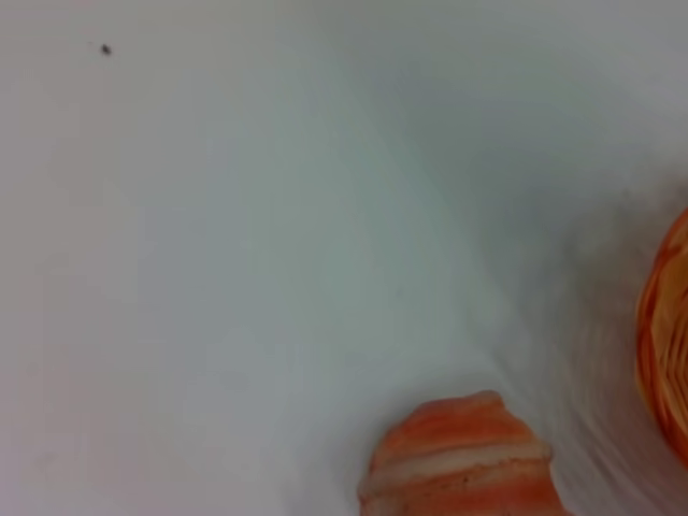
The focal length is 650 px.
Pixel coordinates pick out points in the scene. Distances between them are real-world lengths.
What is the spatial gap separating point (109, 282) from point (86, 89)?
0.09m

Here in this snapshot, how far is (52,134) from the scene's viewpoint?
0.950 feet

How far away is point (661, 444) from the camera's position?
249 mm

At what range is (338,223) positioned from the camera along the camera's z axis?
0.27m

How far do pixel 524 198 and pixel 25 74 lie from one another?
22.9 cm

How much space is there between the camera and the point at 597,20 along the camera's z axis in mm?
315

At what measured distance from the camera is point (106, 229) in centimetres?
27.4

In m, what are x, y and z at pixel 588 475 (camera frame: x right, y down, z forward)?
(0.093, 0.079, 0.243)

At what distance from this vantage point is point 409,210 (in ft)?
0.89

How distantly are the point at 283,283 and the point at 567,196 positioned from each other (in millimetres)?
126

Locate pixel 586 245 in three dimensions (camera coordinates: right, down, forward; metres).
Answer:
(0.103, -0.006, 0.272)

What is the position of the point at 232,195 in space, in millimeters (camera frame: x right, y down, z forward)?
(-44, -28, 276)

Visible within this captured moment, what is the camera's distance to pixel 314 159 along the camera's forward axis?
28.0 cm

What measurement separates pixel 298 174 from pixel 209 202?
0.04m

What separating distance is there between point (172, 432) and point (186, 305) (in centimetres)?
4.8

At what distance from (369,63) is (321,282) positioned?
106 mm

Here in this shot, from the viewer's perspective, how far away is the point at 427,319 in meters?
0.26

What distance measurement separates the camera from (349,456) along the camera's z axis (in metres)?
0.24
